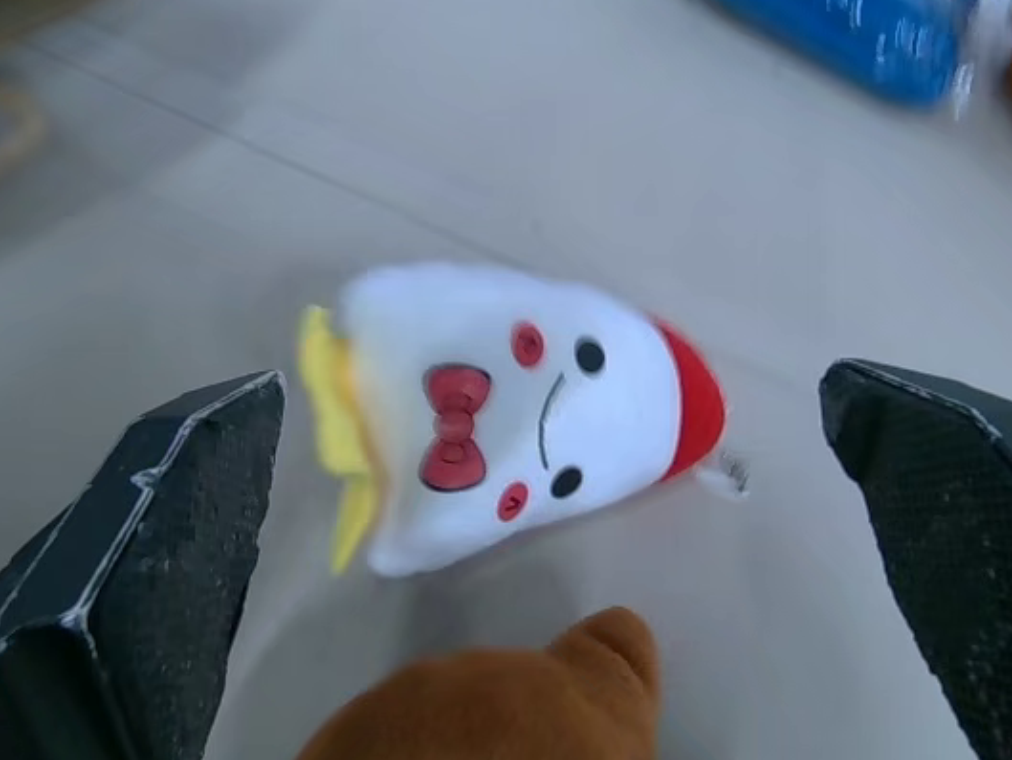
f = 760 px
width of the white egg-shaped plush chicken at <517, 412> in scene (centimetres)	6.1
